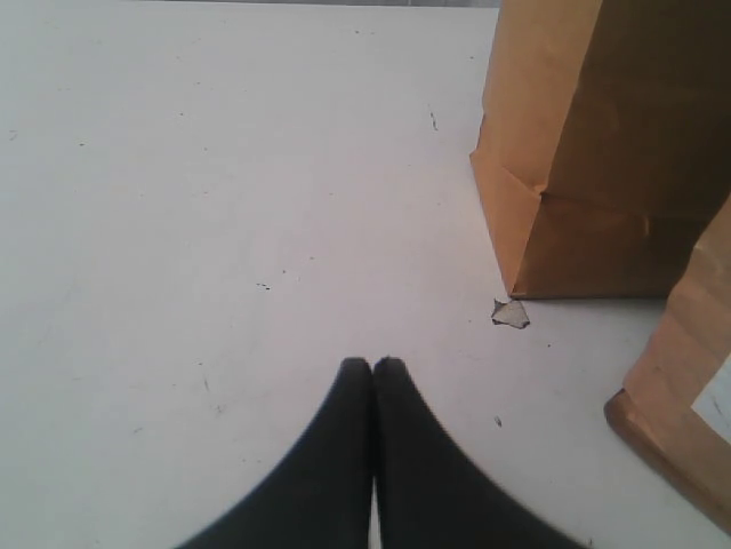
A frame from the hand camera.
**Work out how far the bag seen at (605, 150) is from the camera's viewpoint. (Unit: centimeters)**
25.4

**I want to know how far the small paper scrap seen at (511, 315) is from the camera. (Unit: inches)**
12.3

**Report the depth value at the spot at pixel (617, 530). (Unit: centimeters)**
22.8

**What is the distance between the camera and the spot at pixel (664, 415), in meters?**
0.233

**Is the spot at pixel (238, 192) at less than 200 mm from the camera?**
no

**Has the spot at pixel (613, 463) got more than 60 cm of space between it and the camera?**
no

